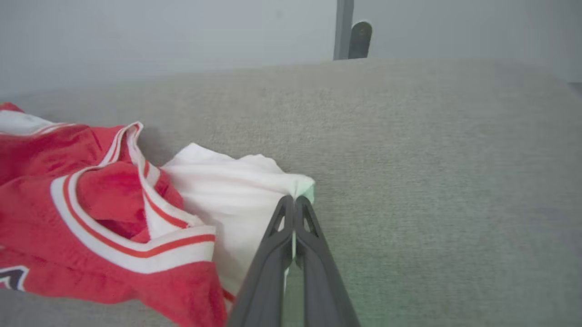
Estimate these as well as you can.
How far does the camera sit from the garment at (91, 205)?
=> 15 cm
Depth-wise, which is further back, the point at (451, 33) or the grey cushion at (409, 159)?
=> the point at (451, 33)
How do the point at (293, 40) and the point at (103, 152) compare, which is closer to the camera?
=> the point at (103, 152)
